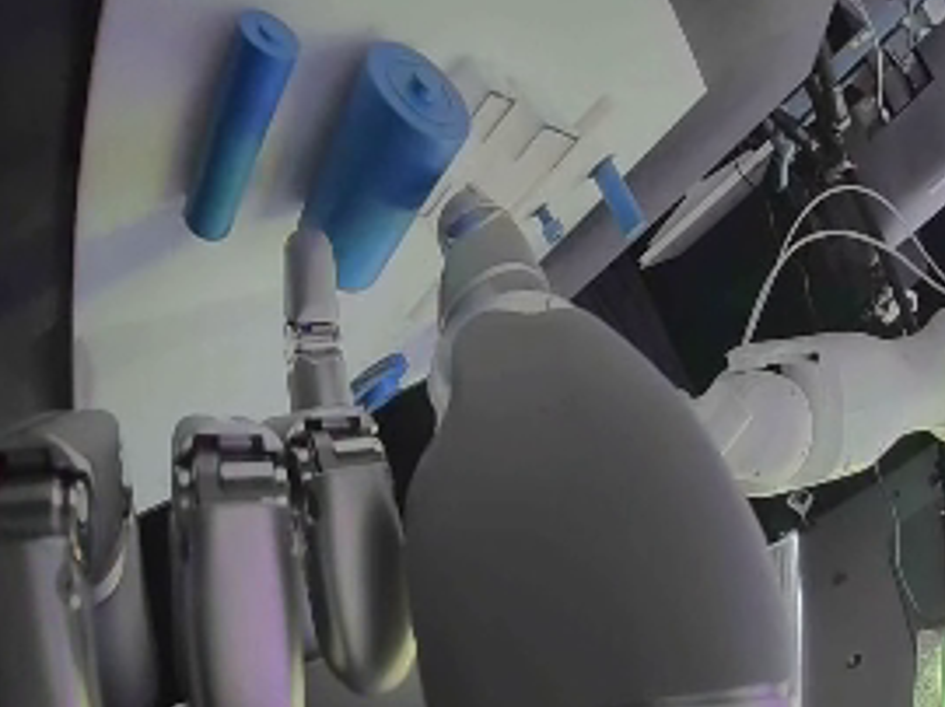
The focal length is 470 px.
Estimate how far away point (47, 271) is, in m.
0.110
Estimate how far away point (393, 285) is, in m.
0.258
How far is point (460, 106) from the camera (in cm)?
12.2
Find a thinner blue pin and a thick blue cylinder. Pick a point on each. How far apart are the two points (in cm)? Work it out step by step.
Thinner blue pin: pixel (243, 120), depth ≈ 9.3 cm
Thick blue cylinder: pixel (379, 159), depth ≈ 11.7 cm
Difference in the image plane ≈ 2.8 cm
Depth difference = 11.7 - 9.3 = 2.4 cm
Total distance = √(difference in the image plane² + depth difference²) = √(2.8² + 2.4²) = 3.7 cm
